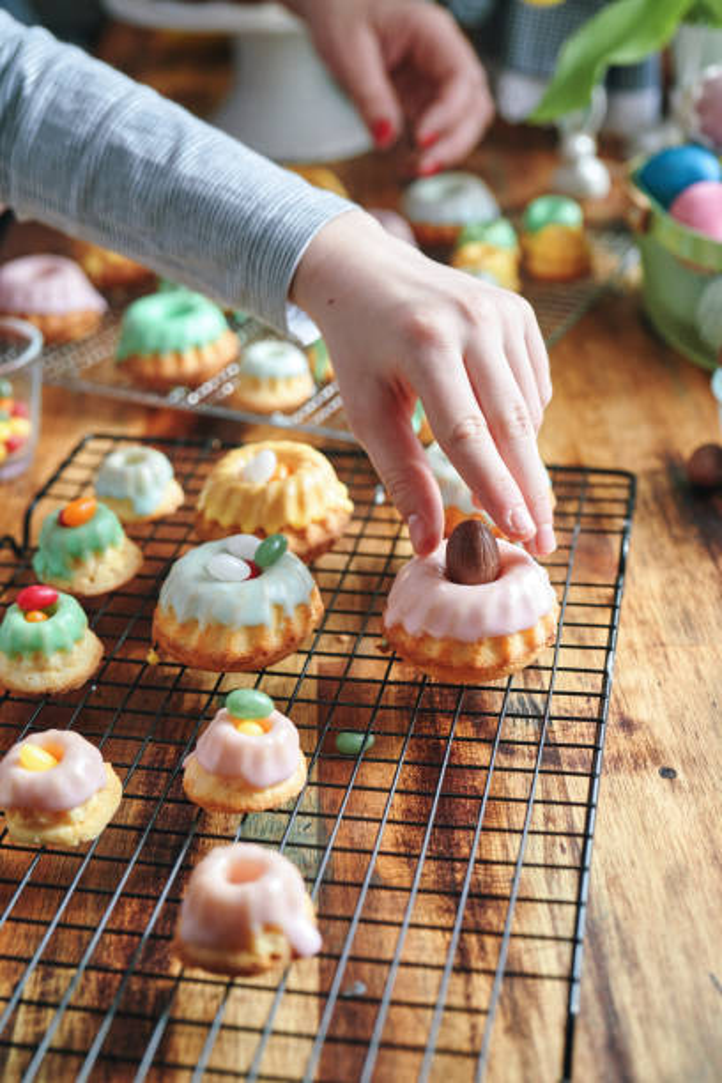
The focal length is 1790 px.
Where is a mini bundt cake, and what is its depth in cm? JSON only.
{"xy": [236, 606], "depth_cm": 78.4}
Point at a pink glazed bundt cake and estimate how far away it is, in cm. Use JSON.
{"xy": [471, 609], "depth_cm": 76.6}
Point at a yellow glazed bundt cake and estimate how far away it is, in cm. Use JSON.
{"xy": [276, 496], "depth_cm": 85.6}
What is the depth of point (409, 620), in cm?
77.4
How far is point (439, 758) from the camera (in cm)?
74.1
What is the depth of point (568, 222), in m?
1.116
